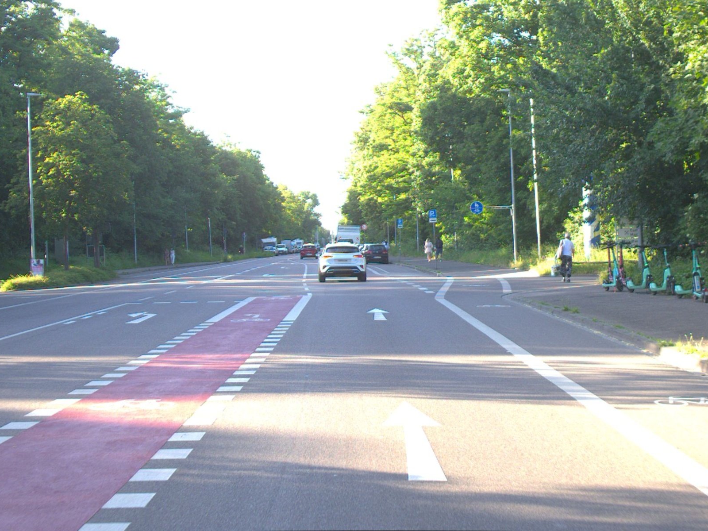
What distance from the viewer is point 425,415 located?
44.3 ft

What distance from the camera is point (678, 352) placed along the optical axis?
2013 centimetres

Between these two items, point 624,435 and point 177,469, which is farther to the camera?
point 624,435

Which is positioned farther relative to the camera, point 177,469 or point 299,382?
point 299,382

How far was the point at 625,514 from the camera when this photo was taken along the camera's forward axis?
8635 millimetres

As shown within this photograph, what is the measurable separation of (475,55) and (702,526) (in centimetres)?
6903

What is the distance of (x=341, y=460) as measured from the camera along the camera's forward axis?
1058 centimetres

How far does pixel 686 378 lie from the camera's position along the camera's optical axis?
17105 millimetres

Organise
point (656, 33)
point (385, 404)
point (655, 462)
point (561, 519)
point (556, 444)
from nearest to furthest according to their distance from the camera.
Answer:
point (561, 519) < point (655, 462) < point (556, 444) < point (385, 404) < point (656, 33)

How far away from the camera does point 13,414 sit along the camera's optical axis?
1386 centimetres

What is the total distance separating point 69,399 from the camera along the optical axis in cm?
1494

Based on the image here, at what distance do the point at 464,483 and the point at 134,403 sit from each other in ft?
18.9

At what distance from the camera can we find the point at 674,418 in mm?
13287

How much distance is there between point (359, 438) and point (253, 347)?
410 inches

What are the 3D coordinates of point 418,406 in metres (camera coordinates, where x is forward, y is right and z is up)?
(14.16, 0.61, -1.31)

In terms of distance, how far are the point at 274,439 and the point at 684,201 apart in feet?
99.3

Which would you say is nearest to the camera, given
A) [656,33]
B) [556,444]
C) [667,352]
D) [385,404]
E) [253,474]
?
[253,474]

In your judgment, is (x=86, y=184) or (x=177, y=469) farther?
(x=86, y=184)

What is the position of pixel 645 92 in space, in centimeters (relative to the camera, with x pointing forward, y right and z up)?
(3905, 754, 444)

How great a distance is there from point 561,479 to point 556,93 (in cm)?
3031

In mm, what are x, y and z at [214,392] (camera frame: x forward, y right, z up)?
(15502, -1424, -1286)

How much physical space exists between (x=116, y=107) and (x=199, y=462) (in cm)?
6454

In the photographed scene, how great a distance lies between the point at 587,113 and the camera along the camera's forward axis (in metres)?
44.0
